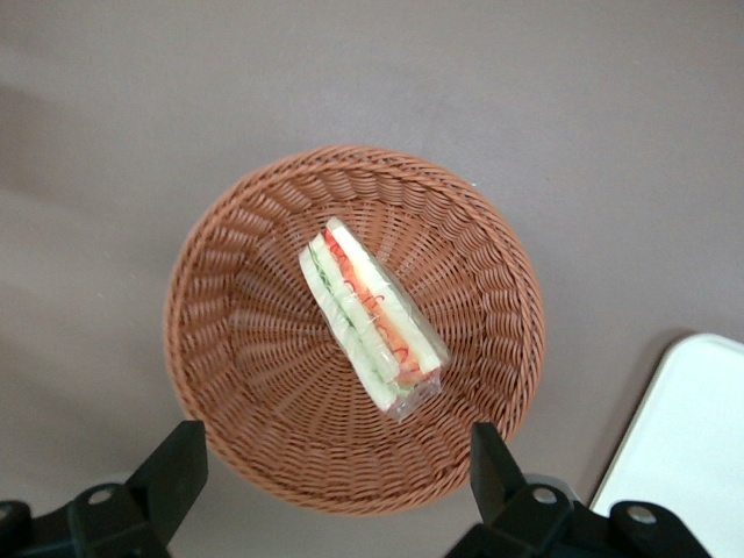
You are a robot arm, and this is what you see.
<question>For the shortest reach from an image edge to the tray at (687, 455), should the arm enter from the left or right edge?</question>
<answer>Right.</answer>
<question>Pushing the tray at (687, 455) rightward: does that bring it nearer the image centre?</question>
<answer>No.</answer>
